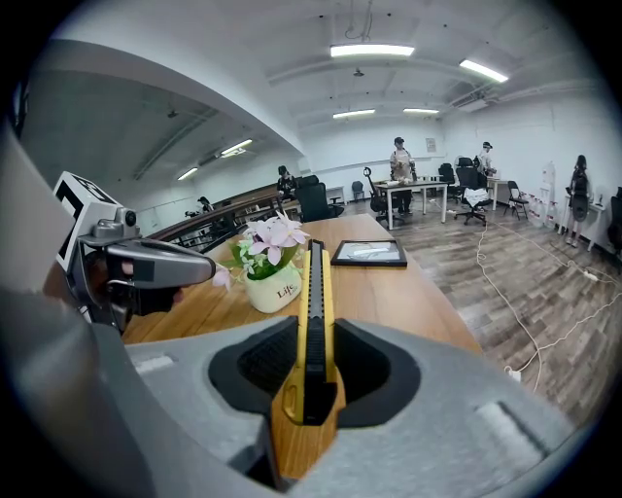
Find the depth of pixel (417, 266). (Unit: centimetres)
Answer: 33
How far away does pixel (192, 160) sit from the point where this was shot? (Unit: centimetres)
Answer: 420
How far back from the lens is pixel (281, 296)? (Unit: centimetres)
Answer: 29
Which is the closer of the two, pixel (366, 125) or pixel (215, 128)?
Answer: pixel (215, 128)
